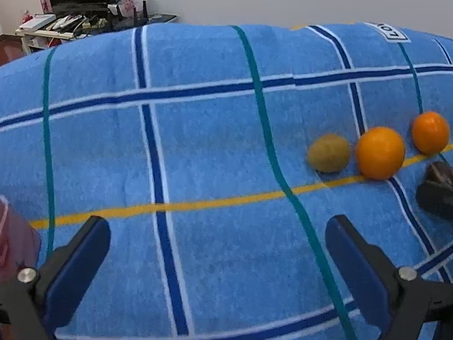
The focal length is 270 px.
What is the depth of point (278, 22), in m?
1.105
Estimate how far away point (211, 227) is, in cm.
14.6
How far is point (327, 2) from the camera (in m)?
0.923
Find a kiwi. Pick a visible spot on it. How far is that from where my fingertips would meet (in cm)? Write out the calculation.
Where the fingertips would meet: pixel (217, 212), depth ≈ 13.1 cm
Kiwi: pixel (329, 152), depth ≈ 16.1 cm
Forward = object depth - fingertip depth = 16.1 - 13.1 = 3.0 cm
Right of the fingertips ≈ 7.3 cm
Down from the fingertips ≈ -2.9 cm
Distance = sqrt(forward^2 + right^2 + down^2) = sqrt(3.0^2 + 7.3^2 + (-2.9)^2) = 8.4 cm
